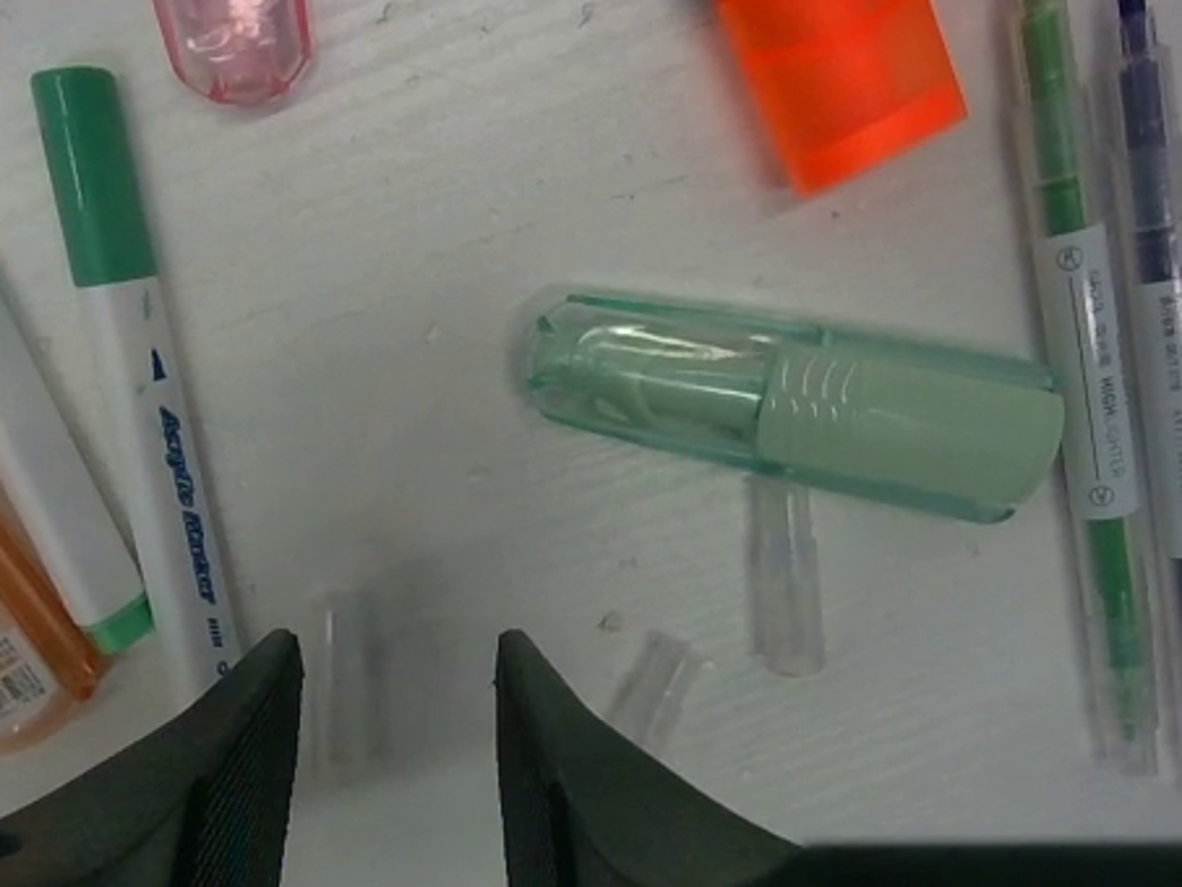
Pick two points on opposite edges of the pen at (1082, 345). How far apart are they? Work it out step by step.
True size ≈ 1.1 cm
Edge pixels: (1049, 350), (1121, 340)
Size in pixels = √((1121 - 1049)² + (350 - 340)²) = 73 px
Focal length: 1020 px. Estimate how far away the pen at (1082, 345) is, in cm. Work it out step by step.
Depth = focal length · true size / size in pixels = 1020 · 1.1 / 73 = 15.4 cm
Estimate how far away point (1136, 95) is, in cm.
15.4
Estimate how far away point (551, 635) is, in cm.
17.9
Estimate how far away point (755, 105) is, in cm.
15.5
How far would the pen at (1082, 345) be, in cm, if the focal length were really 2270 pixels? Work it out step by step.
Depth = focal length · true size / size in pixels = 2270 · 1.1 / 73 = 34.2 cm
